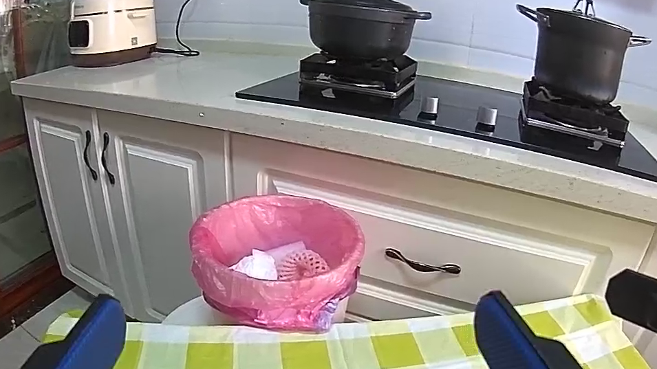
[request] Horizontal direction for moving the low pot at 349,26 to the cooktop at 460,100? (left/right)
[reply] right
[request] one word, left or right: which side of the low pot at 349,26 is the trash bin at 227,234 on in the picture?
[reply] left
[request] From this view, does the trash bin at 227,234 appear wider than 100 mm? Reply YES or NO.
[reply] YES
